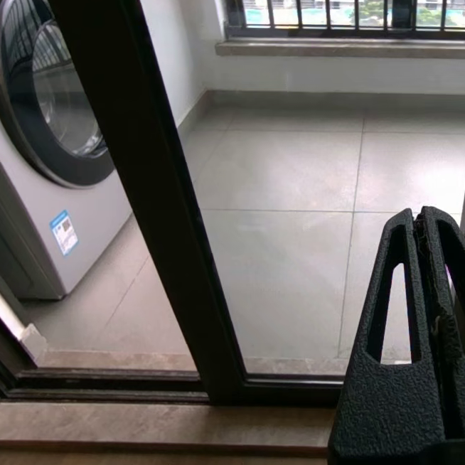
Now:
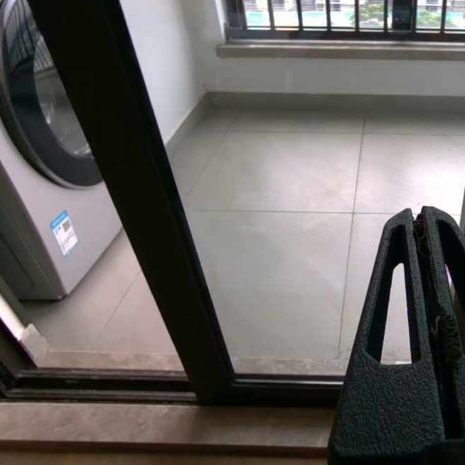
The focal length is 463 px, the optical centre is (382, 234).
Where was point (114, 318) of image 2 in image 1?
[114, 318]
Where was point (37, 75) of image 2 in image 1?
[36, 73]
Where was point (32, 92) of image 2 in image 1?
[31, 91]
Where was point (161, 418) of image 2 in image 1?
[161, 418]
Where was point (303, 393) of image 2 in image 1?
[303, 392]
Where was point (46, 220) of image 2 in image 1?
[46, 219]
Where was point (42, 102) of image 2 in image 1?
[41, 101]
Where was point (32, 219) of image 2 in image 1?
[31, 219]
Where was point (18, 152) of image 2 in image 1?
[17, 152]
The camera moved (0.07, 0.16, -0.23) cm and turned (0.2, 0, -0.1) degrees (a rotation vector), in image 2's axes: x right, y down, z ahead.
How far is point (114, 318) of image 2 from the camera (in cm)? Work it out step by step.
Same point in image 1: (114, 318)
Lens distortion: small
Without the rotation = (114, 318) rotated by (-0.2, 0, 0.1) degrees = (114, 319)
Parallax in y = 319 - 318 = 1 px, too small to triangulate
Depth ≈ 113.6 cm
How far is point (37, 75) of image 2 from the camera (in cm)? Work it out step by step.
Same point in image 1: (36, 73)
Lens distortion: small
Without the rotation = (36, 73) rotated by (-0.2, 0, 0.1) degrees = (37, 74)
Parallax in y = 74 - 75 = -1 px, too small to triangulate
Depth ≈ 99.1 cm
